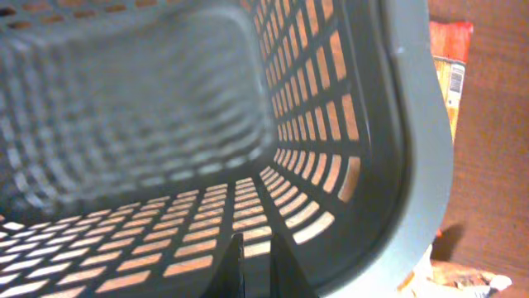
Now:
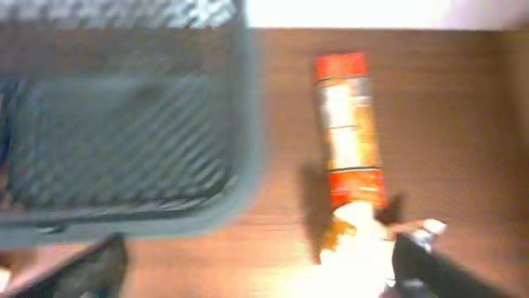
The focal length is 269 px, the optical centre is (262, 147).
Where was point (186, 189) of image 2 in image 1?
[198, 172]
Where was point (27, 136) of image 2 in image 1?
out of view
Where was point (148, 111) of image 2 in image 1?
[162, 56]
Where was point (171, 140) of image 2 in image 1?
[188, 103]
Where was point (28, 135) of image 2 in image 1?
out of view
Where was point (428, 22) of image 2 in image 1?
out of view
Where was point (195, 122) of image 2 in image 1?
[223, 85]
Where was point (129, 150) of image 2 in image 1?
[130, 106]
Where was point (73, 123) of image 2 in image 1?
[59, 55]
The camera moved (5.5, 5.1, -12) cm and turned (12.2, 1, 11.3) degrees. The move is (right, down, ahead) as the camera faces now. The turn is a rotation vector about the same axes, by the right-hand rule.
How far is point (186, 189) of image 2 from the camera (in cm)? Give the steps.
In image 1: (198, 172)
Lens distortion: small
With the camera's turn undone = (198, 172) rotated by (-12.2, -1, -11.3) degrees = (202, 245)
Parallax in y = 245 - 189 = 56 px
Pixels from centre = 245 - 147 = 98 px
Depth = (focal length · move down - pixels from centre · move ahead) / parallax = (269 · 5.1 - 98 · (-12)) / 56 = (1371.9 - (-1176)) / 56 = 2547.9 / 56 = 45.5 cm
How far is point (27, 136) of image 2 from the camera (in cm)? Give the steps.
In image 1: out of view, so can't triangulate
Depth by eye ≈ 45.3 cm
